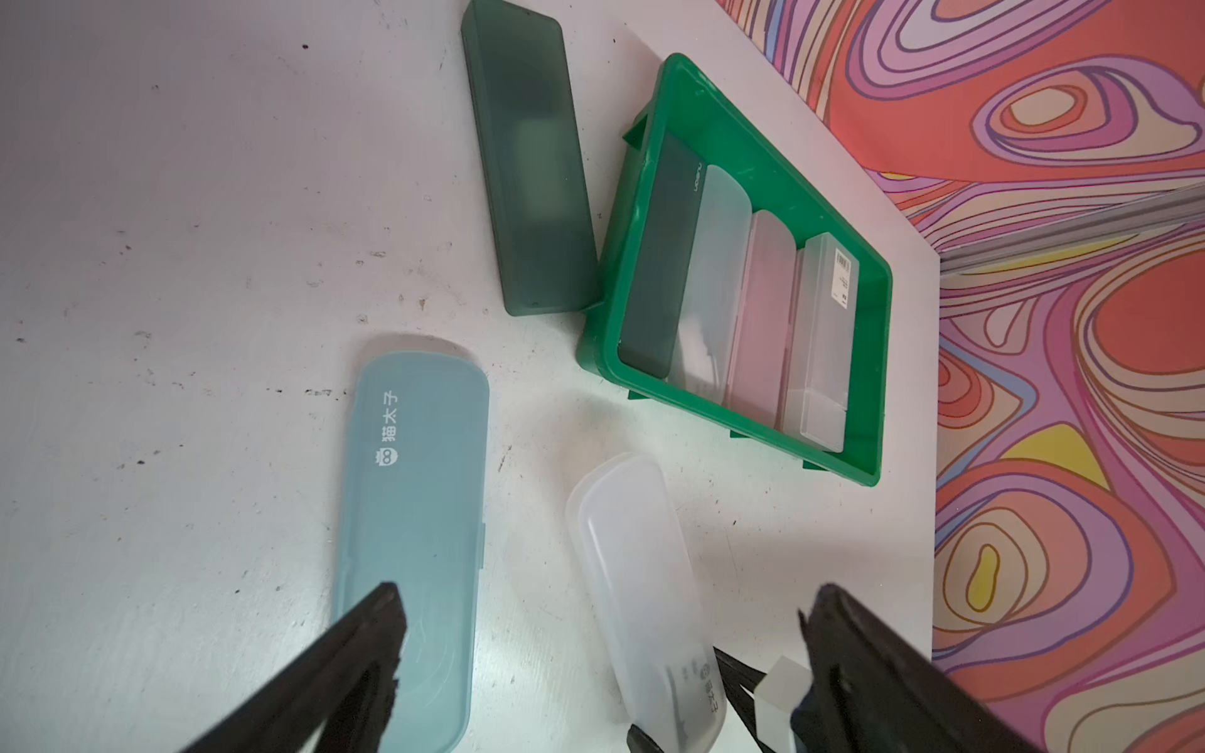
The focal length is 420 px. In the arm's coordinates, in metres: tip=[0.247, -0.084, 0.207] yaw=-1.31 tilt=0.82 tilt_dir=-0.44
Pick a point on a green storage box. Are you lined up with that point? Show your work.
Green storage box: pixel (688, 108)
Spot straight below the gripper: (428, 499)
Gap right in the picture ~ 0.184 m
Gap up in the picture ~ 0.284 m
Picture right, in the arm's axes = (cos(yaw), sin(yaw)) = (cos(-1.31), sin(-1.31)) = (0.258, -0.966)
Picture up, in the arm's axes = (-sin(yaw), cos(yaw)) = (0.966, 0.258)
Move = gap right * picture right + gap up * picture up = 0.184 * (0.258, -0.966) + 0.284 * (0.966, 0.258) = (0.322, -0.104) m
Goal = tip + move = (0.247, -0.084) + (0.322, -0.104) = (0.569, -0.188) m
Distance to move = sqrt(0.322**2 + (-0.104)**2) = 0.338 m
Lined up (within 0.02 m)? 0.338 >= 0.02, so no
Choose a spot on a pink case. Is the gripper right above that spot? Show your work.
Pink case: pixel (763, 315)
Spot straight below the gripper: (428, 499)
Gap right in the picture ~ 0.308 m
Gap up in the picture ~ 0.140 m
Picture right, in the arm's axes = (cos(yaw), sin(yaw)) = (cos(-1.31), sin(-1.31)) = (0.258, -0.966)
Picture up, in the arm's axes = (-sin(yaw), cos(yaw)) = (0.966, 0.258)
Move = gap right * picture right + gap up * picture up = 0.308 * (0.258, -0.966) + 0.140 * (0.966, 0.258) = (0.215, -0.261) m
Goal = tip + move = (0.247, -0.084) + (0.215, -0.261) = (0.462, -0.345) m
Distance to move = sqrt(0.215**2 + (-0.261)**2) = 0.338 m
Lined up (within 0.02 m)? 0.338 >= 0.02, so no
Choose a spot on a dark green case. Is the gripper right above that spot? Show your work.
Dark green case: pixel (512, 37)
Spot straight below the gripper: (428, 499)
Gap right in the picture ~ 0.039 m
Gap up in the picture ~ 0.285 m
Picture right, in the arm's axes = (cos(yaw), sin(yaw)) = (cos(-1.31), sin(-1.31)) = (0.258, -0.966)
Picture up, in the arm's axes = (-sin(yaw), cos(yaw)) = (0.966, 0.258)
Move = gap right * picture right + gap up * picture up = 0.039 * (0.258, -0.966) + 0.285 * (0.966, 0.258) = (0.285, 0.036) m
Goal = tip + move = (0.247, -0.084) + (0.285, 0.036) = (0.532, -0.048) m
Distance to move = sqrt(0.285**2 + 0.036**2) = 0.287 m
Lined up (within 0.02 m)? 0.287 >= 0.02, so no
